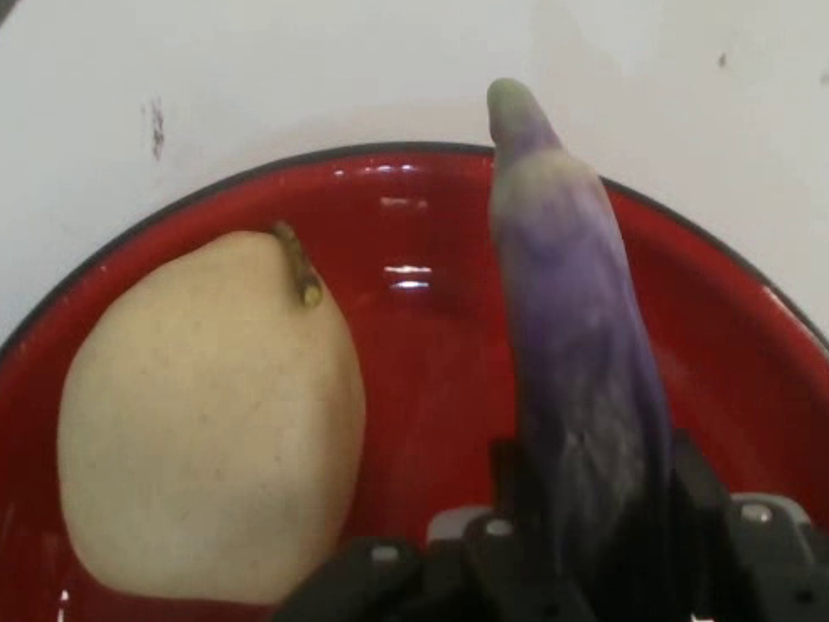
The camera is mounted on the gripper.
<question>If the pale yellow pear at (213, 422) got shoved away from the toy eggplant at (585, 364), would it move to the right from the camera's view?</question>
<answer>no</answer>
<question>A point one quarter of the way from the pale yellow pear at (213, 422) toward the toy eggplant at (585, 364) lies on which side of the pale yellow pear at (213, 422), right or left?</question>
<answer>right</answer>
